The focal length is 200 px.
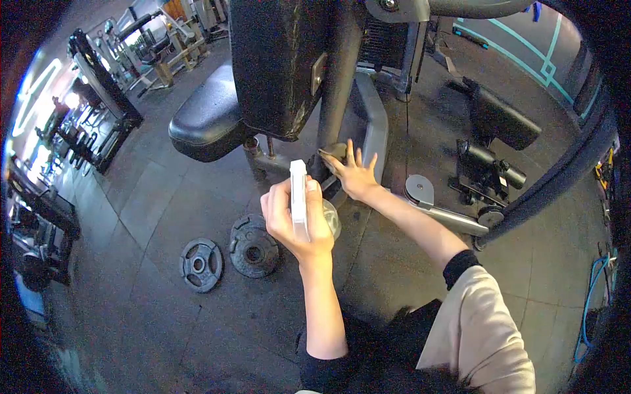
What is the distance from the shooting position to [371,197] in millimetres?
399

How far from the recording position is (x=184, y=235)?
2.577 ft

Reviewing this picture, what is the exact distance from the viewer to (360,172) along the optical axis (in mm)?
441

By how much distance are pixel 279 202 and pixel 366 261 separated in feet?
1.890

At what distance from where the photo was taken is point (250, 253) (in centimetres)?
66.0

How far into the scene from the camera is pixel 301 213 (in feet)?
0.693

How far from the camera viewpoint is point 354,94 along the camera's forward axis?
0.961 meters

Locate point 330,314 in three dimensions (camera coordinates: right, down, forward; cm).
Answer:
(2.0, 15.4, 24.3)

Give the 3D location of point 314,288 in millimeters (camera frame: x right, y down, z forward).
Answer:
(-2, 112, 242)

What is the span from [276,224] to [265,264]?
19.60 inches

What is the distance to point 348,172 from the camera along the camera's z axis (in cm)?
45.0

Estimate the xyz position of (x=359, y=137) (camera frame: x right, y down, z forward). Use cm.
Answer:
(20.1, -28.7, 87.3)

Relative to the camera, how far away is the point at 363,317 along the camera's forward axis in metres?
0.646

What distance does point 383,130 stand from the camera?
84.3 centimetres

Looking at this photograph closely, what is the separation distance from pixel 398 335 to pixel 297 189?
728mm
